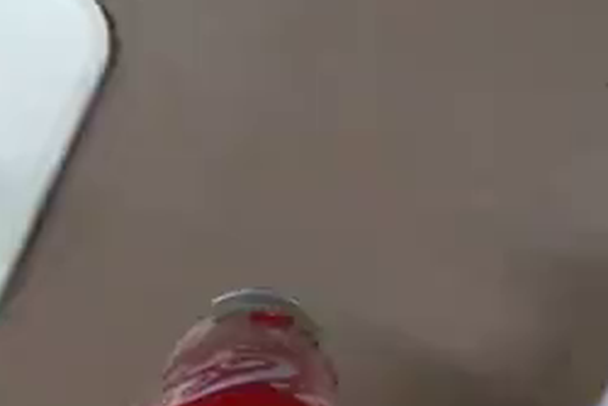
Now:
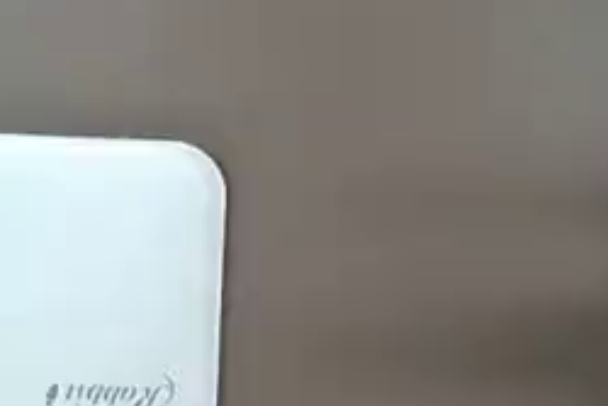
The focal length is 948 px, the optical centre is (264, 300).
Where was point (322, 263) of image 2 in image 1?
[178, 186]
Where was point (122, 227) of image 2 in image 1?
out of view
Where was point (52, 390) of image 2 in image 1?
out of view
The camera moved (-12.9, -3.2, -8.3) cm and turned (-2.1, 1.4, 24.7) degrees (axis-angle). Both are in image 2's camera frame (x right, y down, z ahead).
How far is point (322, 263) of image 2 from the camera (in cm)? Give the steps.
Match in image 1: (178, 186)
Lens distortion: small
With the camera's turn undone = (178, 186) rotated by (2.1, -1.4, -24.7) degrees = (107, 203)
Shift in x = 107 - 322 = -215 px
Pixels from centre = 107 - 264 = -157 px
Depth = (focal length × move right - pixels from centre × move ahead) / shift = (948 × (-12.9) - (-157) × (-8.3)) / (-215) = (-12229.2 - 1303.1) / (-215) = -13532.3 / (-215) = 62.9 cm
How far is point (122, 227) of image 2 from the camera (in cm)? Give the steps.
Match in image 1: out of view, so can't triangulate
Estimated depth ≈ 61.6 cm
